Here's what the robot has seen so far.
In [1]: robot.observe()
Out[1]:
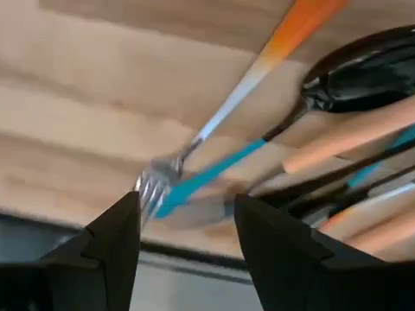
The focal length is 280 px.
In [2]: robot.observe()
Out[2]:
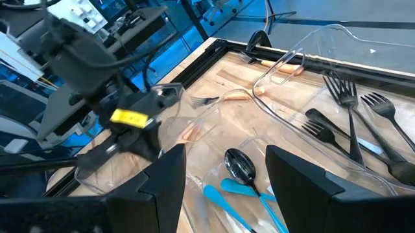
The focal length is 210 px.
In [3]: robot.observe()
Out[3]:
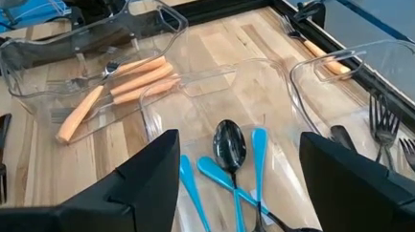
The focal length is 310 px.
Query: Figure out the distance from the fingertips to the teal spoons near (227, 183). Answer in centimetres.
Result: 27.6 cm
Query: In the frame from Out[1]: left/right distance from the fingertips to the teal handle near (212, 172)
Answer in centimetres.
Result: Right: 1.9 cm
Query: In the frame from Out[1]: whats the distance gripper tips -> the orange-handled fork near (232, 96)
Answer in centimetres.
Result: 7.3 cm
